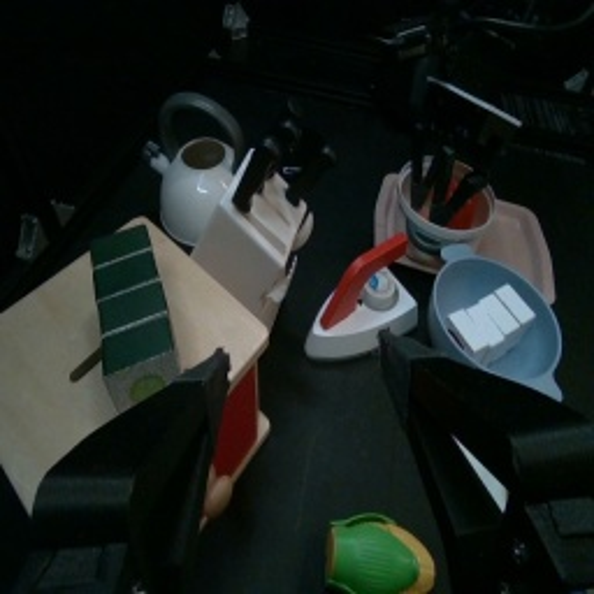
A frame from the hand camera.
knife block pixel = (256, 221)
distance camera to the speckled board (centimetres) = Speckled board not found.
